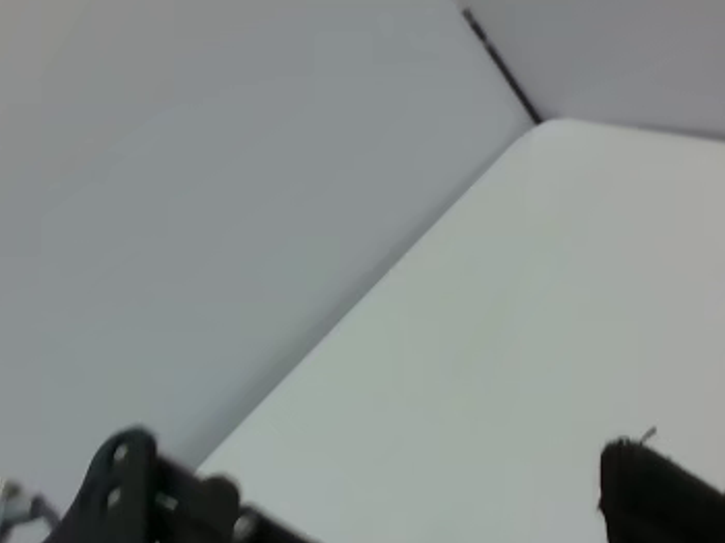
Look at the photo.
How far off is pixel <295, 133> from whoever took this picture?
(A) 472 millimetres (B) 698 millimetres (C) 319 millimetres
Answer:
B
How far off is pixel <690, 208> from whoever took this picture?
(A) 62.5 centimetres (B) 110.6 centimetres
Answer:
A
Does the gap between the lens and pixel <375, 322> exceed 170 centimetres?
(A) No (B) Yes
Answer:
A
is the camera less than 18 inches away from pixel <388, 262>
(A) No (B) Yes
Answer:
A
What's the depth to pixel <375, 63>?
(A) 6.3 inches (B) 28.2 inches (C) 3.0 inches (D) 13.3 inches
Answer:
B
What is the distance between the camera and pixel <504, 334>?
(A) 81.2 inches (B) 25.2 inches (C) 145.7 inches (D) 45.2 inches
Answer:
B
